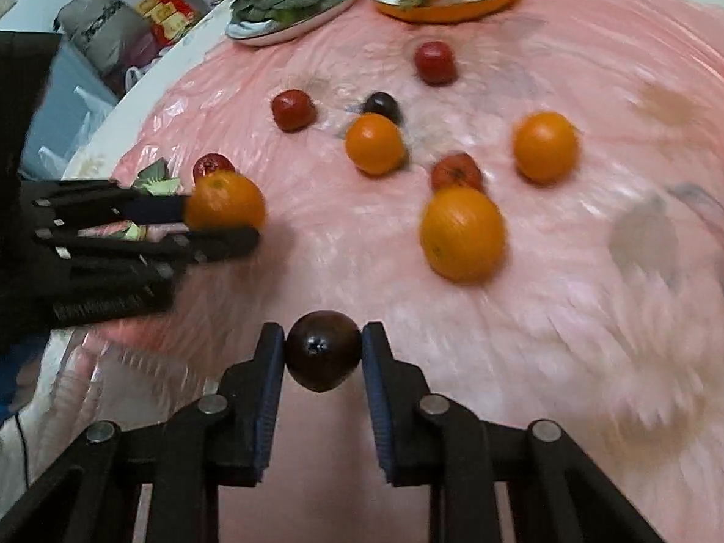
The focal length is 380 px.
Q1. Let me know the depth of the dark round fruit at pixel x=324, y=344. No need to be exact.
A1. 5 inches

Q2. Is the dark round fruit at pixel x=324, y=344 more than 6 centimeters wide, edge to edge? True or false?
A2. false

